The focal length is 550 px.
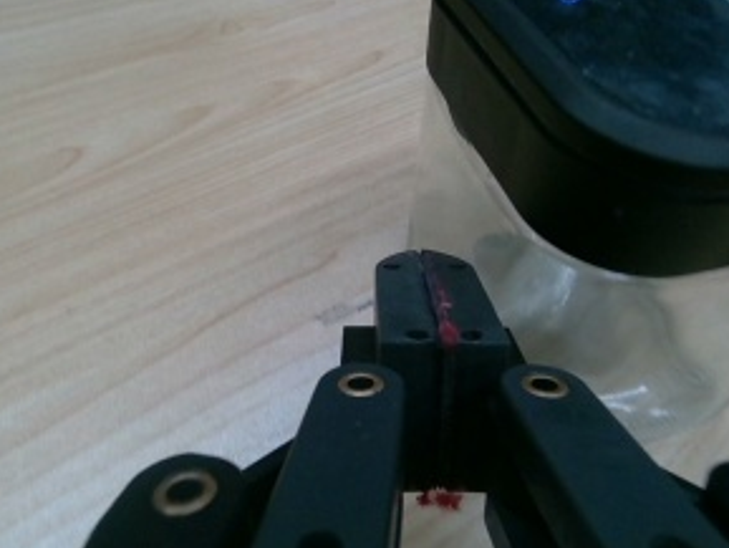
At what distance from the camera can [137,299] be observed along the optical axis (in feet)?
0.500

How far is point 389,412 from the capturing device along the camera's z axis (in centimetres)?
6.7

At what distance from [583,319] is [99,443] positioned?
0.420ft

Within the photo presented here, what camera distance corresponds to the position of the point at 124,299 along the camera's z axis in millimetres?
152

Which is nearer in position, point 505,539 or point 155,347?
point 505,539

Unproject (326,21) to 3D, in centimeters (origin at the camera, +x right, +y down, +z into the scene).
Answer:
(-1.9, -12.4, 26.7)

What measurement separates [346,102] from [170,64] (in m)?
0.081

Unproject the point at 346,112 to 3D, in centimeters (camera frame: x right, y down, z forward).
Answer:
(-0.7, -6.4, 21.7)

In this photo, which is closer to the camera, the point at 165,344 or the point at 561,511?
the point at 561,511

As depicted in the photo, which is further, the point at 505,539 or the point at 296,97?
the point at 296,97

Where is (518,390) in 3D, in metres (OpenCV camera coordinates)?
(0.020, 0.015, 0.072)

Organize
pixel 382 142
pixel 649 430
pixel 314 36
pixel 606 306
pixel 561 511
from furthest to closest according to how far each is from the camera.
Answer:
pixel 314 36 > pixel 382 142 > pixel 606 306 > pixel 649 430 > pixel 561 511

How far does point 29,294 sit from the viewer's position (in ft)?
0.500

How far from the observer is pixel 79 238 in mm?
167

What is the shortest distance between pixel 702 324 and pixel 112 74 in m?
0.236

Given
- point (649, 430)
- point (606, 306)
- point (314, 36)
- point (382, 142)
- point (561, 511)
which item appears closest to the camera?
point (561, 511)

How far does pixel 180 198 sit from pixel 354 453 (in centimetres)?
14.1

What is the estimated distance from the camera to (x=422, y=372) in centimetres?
8.2

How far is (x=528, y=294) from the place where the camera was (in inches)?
6.26

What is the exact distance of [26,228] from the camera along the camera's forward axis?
0.553 feet

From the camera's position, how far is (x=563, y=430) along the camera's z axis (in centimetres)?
6.3

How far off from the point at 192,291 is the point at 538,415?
11.3 cm
